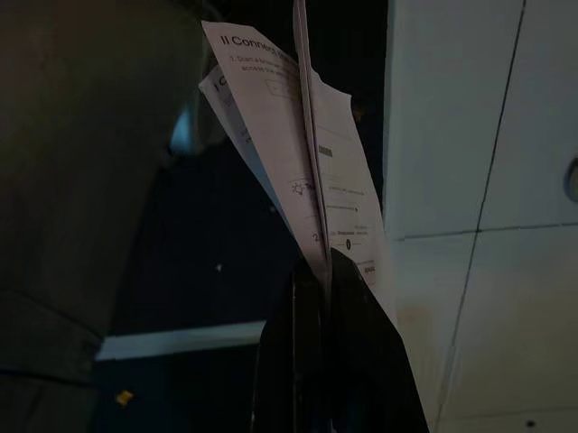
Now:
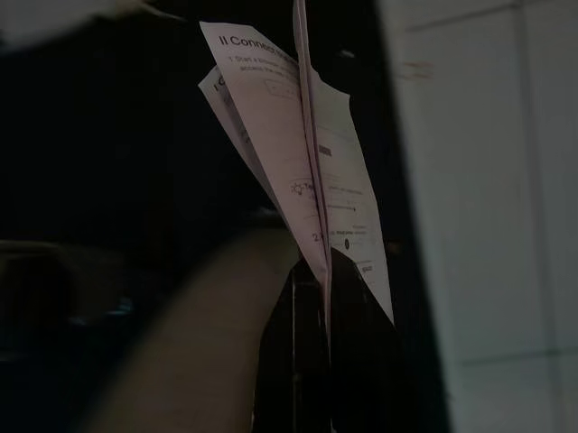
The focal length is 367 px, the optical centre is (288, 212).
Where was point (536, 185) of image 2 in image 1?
[530, 61]
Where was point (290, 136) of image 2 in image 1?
moved
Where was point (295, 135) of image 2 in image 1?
moved
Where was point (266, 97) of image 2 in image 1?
moved
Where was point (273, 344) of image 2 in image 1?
on the gripper
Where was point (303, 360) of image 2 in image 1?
on the gripper
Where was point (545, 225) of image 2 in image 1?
[524, 107]
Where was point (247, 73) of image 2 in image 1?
moved
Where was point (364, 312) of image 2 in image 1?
on the gripper
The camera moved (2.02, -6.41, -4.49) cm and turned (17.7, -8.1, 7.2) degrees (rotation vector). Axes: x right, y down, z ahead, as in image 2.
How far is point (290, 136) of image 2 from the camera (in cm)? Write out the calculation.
Match in image 1: it moved, so can't triangulate
Depth ≈ 11.1 cm
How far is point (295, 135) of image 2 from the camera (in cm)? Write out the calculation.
Match in image 1: it moved, so can't triangulate
Depth ≈ 11.2 cm
